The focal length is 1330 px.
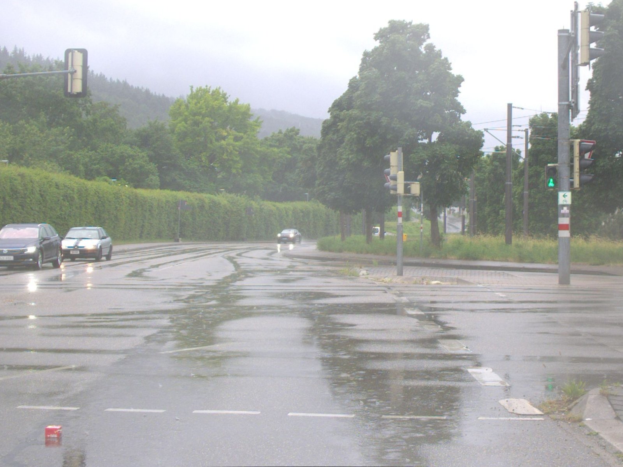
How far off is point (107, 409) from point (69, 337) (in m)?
6.28

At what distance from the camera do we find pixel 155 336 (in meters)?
16.9

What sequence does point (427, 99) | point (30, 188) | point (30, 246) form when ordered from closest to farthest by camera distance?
1. point (30, 246)
2. point (427, 99)
3. point (30, 188)

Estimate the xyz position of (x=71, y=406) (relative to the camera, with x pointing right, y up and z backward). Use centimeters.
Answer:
(-191, -137, -1060)

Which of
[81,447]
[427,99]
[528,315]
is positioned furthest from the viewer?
[427,99]

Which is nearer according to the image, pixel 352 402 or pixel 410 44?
pixel 352 402

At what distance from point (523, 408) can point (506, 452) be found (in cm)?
208

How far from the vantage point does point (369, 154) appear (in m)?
52.9

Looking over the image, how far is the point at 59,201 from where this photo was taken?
227 feet

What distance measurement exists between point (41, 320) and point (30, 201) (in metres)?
44.4

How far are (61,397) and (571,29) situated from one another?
23.0 m

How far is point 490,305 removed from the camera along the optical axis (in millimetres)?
22793

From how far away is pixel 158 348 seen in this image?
15410 mm

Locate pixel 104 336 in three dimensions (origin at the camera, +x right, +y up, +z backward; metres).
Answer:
(-2.56, -1.27, -16.54)

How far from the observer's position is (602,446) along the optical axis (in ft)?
29.2

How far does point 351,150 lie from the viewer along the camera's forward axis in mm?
54343

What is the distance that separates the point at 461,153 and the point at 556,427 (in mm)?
42655

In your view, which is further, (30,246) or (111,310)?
(30,246)

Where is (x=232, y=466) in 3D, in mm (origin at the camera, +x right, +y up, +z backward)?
(-474, -1397, -8038)

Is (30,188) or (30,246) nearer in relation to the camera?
(30,246)

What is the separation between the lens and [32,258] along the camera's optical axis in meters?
41.6

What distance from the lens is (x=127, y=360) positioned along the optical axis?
14.1 m

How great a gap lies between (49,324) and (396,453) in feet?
35.2
